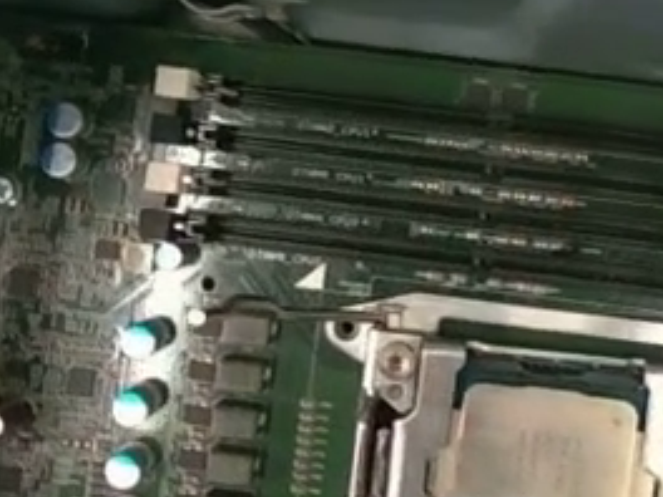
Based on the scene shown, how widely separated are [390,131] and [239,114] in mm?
34

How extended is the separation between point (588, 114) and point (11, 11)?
0.433 feet

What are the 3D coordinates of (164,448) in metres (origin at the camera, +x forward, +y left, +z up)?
(0.234, 0.037, -0.045)

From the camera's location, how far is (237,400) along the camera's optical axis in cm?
23.0

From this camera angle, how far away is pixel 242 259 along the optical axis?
0.230m

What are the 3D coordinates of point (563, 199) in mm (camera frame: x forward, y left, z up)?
(220, -52, 11)

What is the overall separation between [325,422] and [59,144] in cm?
8.6

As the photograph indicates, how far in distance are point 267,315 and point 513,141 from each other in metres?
0.067

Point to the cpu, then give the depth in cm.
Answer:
(548,458), 21.7 cm

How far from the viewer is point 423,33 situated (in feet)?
0.653

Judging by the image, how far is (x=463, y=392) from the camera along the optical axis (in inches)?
8.65

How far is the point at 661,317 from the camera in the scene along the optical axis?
0.719 ft

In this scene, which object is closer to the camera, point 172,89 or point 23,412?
point 172,89

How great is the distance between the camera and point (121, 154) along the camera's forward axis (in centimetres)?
23.1

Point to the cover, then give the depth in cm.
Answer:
(388, 432), 22.3 cm

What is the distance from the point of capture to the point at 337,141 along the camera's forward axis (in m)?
0.224

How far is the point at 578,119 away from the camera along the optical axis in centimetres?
21.8
